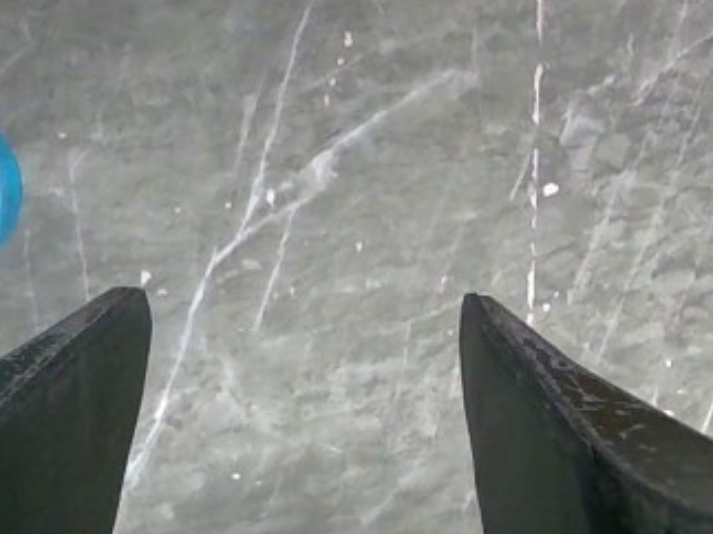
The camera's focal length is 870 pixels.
1. Under 20 cm from the camera, point (378, 45)?
Options: No | Yes
No
2. What is the direct line distance between point (570, 274) and point (84, 43)?
Options: 26 cm | 45 cm
26 cm
3. How far into the scene is point (570, 274), counting from the camera?
Options: 79 cm | 45 cm
45 cm
4. What's the z-distance of point (47, 409) from the camera?
Options: 5 cm | 10 cm | 19 cm | 35 cm
10 cm
5. Give me the range from the camera to point (166, 265).
Options: 39 cm | 55 cm
39 cm
6. Next, the distance between point (166, 265) and point (47, 409).
Options: 14 cm | 29 cm
29 cm
